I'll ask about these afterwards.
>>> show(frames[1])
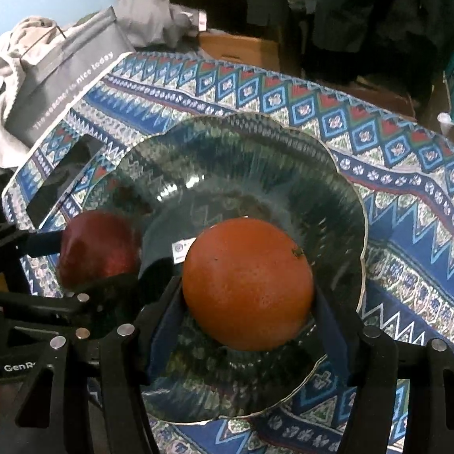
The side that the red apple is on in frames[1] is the left.
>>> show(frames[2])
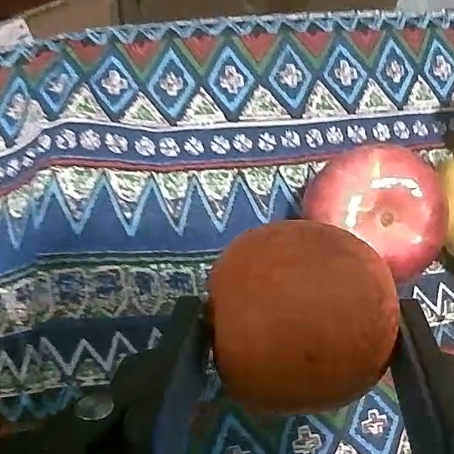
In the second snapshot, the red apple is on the right.
